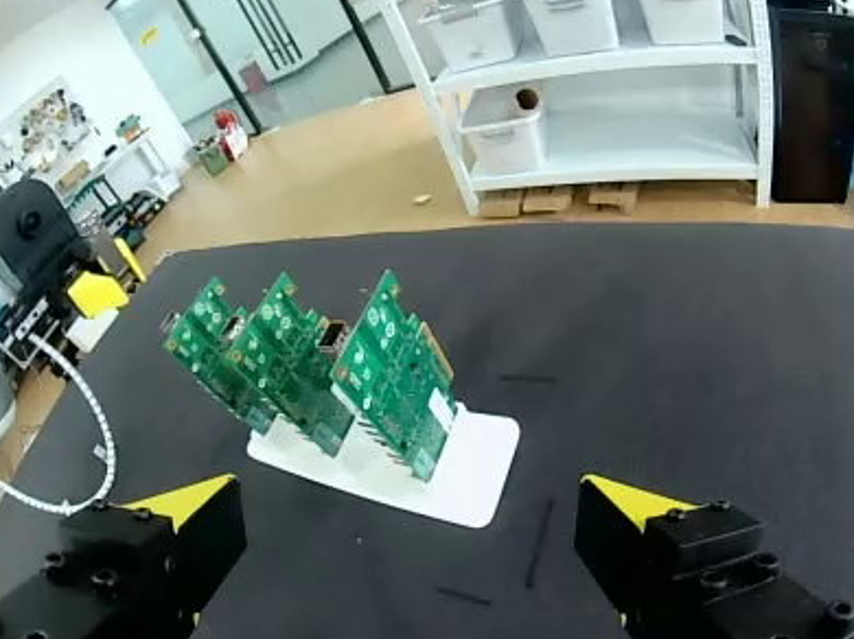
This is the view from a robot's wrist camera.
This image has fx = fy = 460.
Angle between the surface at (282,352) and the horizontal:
89°
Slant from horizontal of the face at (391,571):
0°
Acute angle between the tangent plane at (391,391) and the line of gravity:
0°
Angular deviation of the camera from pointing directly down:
48°
